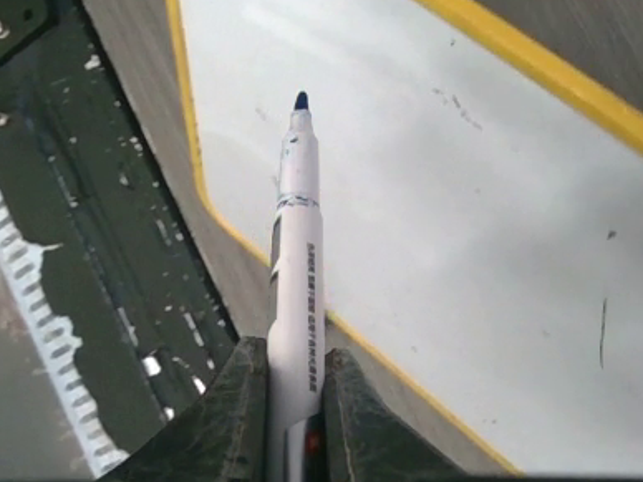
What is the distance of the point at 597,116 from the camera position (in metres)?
0.152

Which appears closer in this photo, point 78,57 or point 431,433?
point 431,433

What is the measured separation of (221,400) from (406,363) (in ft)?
0.748

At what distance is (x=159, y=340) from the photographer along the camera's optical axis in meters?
0.411

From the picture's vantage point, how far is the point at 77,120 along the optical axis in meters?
0.423

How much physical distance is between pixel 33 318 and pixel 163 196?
11.9cm

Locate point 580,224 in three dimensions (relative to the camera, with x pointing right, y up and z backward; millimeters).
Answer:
(66, 4, -184)

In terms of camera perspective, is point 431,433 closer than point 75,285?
Yes

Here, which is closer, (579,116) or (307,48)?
(579,116)

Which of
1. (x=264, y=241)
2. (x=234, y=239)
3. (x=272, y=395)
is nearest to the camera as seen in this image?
(x=272, y=395)

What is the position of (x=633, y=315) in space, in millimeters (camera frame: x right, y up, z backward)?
(85, -20, -194)

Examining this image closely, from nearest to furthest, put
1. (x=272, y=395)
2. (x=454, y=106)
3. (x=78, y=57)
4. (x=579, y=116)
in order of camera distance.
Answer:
1. (x=272, y=395)
2. (x=579, y=116)
3. (x=454, y=106)
4. (x=78, y=57)

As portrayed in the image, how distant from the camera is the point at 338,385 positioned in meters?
0.115

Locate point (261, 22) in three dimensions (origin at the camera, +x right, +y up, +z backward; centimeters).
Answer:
(-1.8, 6.4, -21.4)

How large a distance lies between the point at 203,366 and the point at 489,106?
0.272m

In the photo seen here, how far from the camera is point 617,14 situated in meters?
0.320

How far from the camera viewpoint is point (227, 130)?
0.287 meters

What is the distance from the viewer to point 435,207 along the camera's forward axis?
0.742 ft

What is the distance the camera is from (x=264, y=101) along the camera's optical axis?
0.817 feet

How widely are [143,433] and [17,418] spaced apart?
96 mm

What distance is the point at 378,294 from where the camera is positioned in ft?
0.973

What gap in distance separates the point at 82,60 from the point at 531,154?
32.0cm

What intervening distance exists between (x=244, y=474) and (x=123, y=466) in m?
0.015
